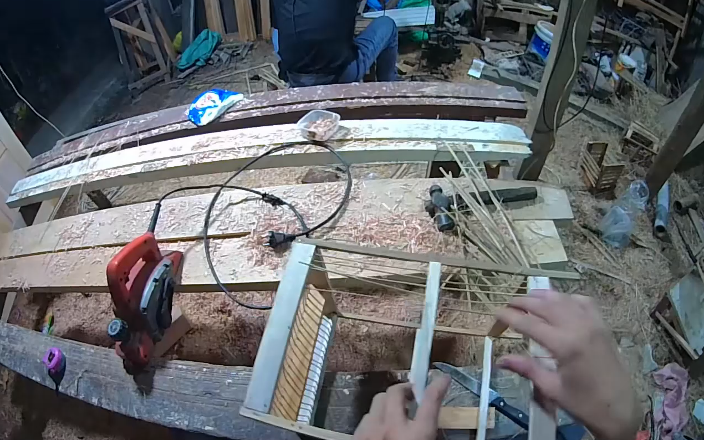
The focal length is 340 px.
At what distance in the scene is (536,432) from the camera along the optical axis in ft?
0.796

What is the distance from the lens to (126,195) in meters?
1.641

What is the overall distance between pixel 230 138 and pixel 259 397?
2.568 ft

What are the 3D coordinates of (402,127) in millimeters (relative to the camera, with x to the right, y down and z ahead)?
(132, -249, 883)

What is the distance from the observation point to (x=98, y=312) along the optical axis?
1.020m

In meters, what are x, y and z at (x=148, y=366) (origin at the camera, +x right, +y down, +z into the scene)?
(-0.379, 0.259, 0.502)

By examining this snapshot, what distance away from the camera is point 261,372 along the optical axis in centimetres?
30.7

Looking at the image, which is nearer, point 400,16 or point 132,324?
point 132,324

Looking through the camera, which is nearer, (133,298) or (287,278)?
(287,278)

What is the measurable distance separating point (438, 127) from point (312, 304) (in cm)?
62.9

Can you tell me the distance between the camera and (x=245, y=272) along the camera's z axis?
0.656 m

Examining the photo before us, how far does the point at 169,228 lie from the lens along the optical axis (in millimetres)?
720

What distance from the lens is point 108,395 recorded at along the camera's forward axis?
47.1cm

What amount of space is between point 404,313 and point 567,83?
946 mm

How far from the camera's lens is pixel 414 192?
0.738 metres

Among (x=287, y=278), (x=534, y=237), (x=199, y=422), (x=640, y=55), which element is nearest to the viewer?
(x=287, y=278)

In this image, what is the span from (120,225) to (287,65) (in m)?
1.101

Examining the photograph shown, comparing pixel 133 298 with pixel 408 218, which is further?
pixel 408 218

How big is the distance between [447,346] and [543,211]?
0.471 m

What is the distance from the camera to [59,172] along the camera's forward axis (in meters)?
0.938

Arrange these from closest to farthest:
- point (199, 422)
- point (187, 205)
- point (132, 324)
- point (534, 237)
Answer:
1. point (199, 422)
2. point (132, 324)
3. point (534, 237)
4. point (187, 205)

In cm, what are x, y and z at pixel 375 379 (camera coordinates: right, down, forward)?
(3.5, 24.9, 49.2)

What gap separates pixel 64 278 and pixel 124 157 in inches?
16.96
